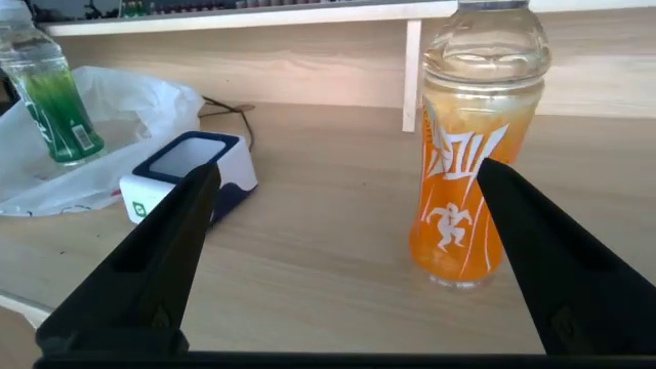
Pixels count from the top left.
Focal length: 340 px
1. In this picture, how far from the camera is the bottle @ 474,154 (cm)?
19.1 centimeters
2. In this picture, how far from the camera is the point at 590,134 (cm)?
44.9 centimeters
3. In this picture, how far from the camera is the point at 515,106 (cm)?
17.4 centimeters
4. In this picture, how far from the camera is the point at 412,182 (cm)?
39.4 centimeters
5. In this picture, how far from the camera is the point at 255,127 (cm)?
58.9 centimeters
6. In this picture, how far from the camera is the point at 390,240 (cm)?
31.5 centimeters
